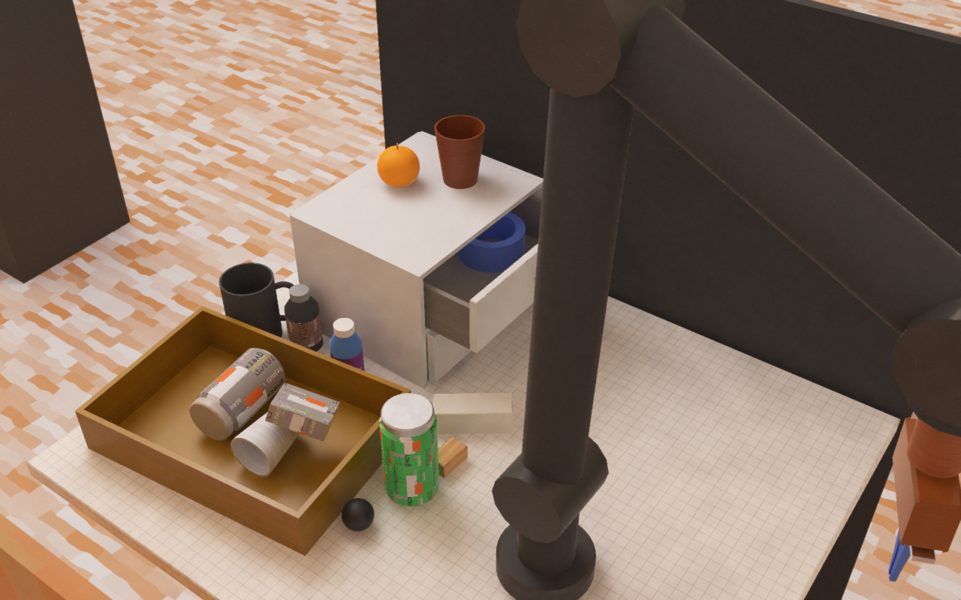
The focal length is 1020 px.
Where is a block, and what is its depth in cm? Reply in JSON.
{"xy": [474, 412], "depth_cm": 145.1}
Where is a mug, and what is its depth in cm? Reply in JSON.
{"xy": [256, 304], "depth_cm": 155.6}
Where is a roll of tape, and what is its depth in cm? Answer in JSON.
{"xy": [497, 251], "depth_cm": 155.9}
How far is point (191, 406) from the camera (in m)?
1.434
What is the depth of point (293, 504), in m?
1.371
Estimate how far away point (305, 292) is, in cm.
155.3
